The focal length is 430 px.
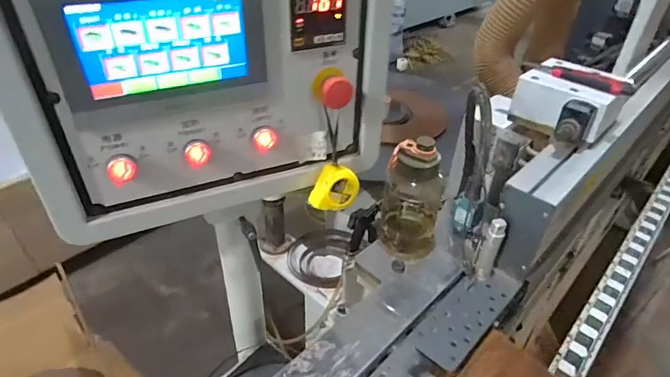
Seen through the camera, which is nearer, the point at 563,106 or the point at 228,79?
the point at 228,79

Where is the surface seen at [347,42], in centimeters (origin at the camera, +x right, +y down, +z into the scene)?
(1.4, -17.2, 50.5)

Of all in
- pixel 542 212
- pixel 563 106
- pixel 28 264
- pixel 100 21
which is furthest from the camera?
pixel 28 264

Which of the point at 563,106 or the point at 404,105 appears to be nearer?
the point at 563,106

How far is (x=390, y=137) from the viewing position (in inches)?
49.80

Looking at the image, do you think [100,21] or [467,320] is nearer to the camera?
[100,21]

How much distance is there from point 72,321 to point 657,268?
2.409 meters

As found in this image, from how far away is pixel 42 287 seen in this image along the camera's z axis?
55.57 inches

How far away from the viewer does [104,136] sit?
0.446m

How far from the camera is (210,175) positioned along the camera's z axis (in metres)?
0.521

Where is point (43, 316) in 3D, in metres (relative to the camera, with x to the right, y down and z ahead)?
(-0.946, 0.414, 1.394)

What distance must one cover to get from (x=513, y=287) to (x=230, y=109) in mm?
571

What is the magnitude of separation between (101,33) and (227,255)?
14.87 inches

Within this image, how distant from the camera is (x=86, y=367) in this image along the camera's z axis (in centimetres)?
141.8

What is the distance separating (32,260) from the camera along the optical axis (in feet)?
5.884

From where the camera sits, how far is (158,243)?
6.422ft

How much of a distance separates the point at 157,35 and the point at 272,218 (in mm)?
863

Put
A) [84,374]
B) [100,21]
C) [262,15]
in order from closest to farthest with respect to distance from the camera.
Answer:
1. [100,21]
2. [262,15]
3. [84,374]

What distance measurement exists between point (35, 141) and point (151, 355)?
5.900 ft

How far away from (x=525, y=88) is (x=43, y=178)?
0.762m

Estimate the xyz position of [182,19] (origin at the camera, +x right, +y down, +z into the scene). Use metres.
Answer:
(-0.146, -0.163, 0.413)

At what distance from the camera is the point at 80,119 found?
423mm

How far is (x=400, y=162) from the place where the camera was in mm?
757
